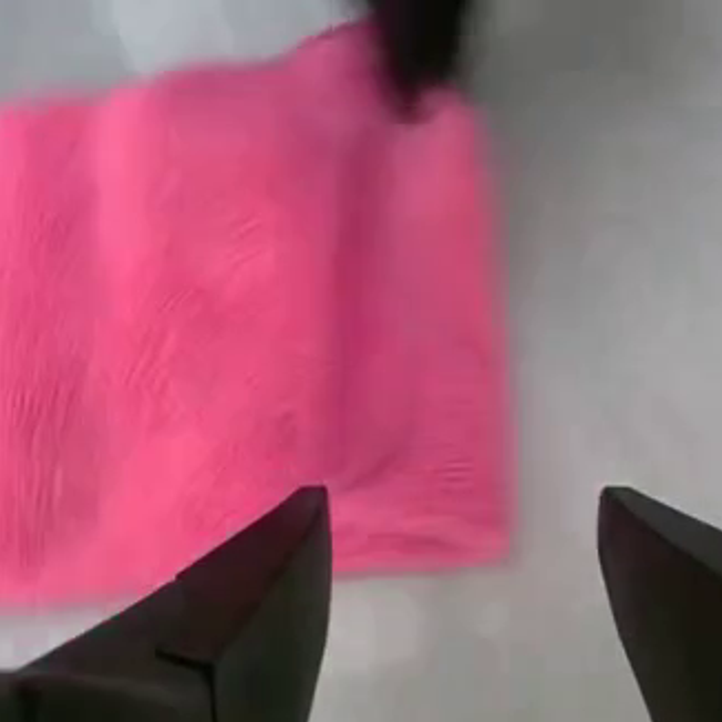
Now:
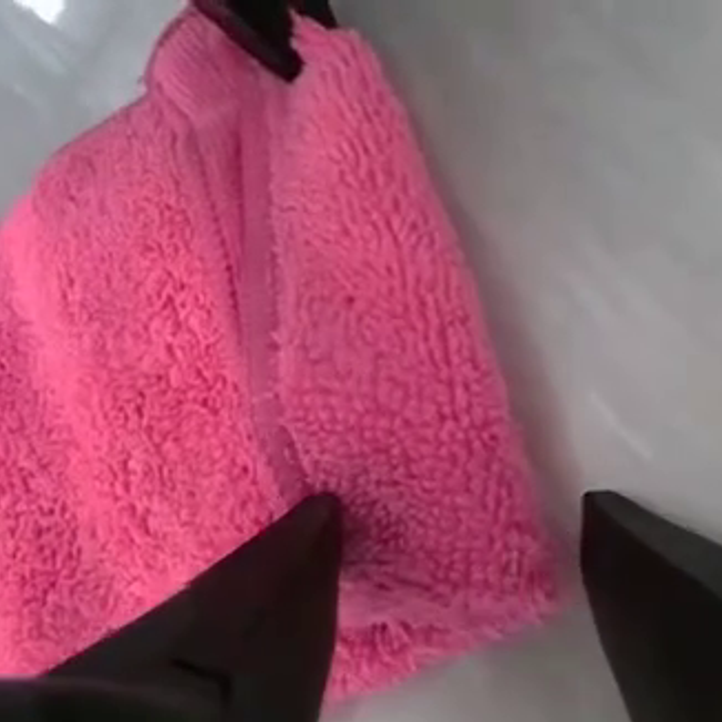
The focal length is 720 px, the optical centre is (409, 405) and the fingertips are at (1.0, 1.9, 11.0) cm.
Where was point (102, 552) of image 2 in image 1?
[105, 406]
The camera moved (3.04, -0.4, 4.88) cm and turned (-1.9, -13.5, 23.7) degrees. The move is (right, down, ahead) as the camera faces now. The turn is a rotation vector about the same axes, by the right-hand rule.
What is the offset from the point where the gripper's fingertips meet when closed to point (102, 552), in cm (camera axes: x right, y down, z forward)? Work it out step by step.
Same point in image 1: (105, 406)
Lens distortion: small
Without the rotation = (105, 406) rotated by (1.9, 13.5, -23.7) degrees = (305, 464)
Disparity in x = 305 - 102 = 203 px
Pixels from centre = 305 - 409 = -104 px
Depth = (focal length * move right - pixels from centre * move ahead) / disparity = (720 * 3.04 - (-104) * 4.88) / 203 = (2188.8 - (-507.52)) / 203 = 2696.32 / 203 = 13.3 cm
Right of the camera = (x - centre x) * depth / focal length = (102 - 409) * 13.3 / 720 = -5.7 cm
Down from the camera = (y - centre y) * depth / focal length = (552 - 405) * 13.3 / 720 = 2.7 cm
Offset = (right, down, depth) - fingertips = (-5.7, 2.7, 13.3) - (1.0, 1.9, 11.0) = (-6.7, 0.8, 2.3) cm
Between the fingers? no
